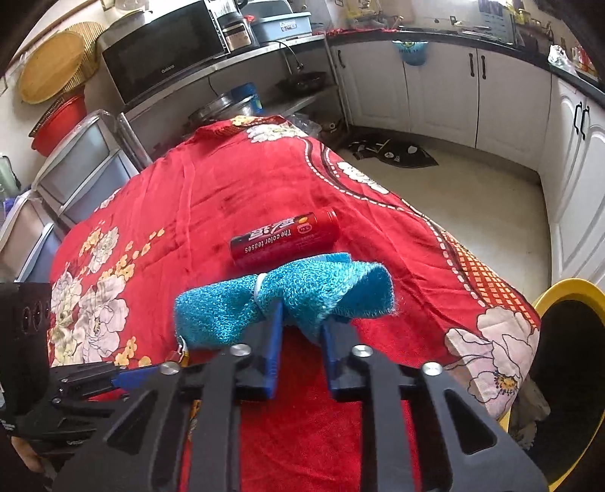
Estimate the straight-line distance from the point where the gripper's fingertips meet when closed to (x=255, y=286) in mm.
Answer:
38

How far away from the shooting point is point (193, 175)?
37.0cm

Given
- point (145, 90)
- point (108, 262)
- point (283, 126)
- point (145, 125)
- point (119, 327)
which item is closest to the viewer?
point (119, 327)

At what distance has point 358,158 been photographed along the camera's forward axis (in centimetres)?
127.6

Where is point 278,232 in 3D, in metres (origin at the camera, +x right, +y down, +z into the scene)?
(-0.017, -0.013, 0.183)

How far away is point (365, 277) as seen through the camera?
4.57 inches

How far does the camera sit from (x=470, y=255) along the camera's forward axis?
154mm

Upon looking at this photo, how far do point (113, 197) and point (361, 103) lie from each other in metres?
1.40

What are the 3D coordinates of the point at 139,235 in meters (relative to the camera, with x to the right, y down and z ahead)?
(-0.255, -0.022, 0.303)

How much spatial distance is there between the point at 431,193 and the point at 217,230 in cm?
103.9

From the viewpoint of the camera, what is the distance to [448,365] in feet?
0.36

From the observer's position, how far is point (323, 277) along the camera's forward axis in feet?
0.38

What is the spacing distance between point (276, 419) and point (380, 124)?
154.2 centimetres

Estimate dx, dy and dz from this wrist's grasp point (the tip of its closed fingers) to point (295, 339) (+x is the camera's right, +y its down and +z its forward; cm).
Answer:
(-0.4, 2.4, 1.8)

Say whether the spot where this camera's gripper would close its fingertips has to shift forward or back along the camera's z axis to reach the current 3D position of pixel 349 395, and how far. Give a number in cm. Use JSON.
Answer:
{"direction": "back", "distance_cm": 6.4}

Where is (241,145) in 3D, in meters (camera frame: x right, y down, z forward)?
(-0.109, -0.194, 0.394)

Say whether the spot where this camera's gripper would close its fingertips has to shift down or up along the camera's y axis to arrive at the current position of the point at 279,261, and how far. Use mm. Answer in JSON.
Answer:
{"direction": "up", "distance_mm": 26}

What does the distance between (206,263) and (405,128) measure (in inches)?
55.44

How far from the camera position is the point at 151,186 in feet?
1.35

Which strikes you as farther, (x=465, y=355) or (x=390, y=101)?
(x=390, y=101)

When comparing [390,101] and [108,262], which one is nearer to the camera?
[108,262]

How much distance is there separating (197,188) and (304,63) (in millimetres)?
1401

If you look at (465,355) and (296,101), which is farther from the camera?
(296,101)

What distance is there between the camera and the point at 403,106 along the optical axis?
1055mm

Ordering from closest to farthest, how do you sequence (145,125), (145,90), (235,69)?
(145,90) < (145,125) < (235,69)

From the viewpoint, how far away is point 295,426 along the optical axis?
11.1cm

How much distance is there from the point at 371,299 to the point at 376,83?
1.40 meters
